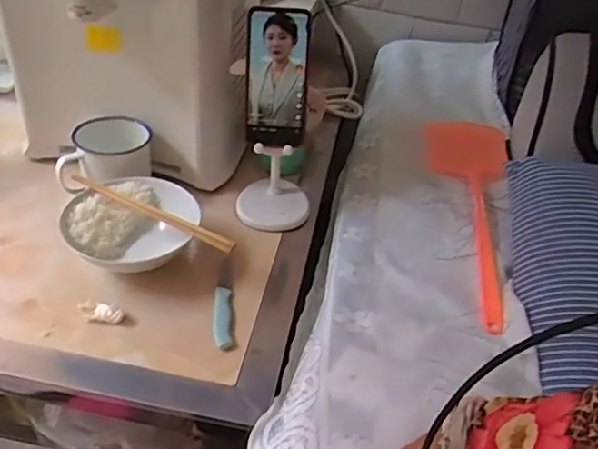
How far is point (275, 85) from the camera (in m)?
0.681
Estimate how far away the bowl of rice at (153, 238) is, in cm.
67.4
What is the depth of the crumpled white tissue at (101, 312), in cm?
61.0
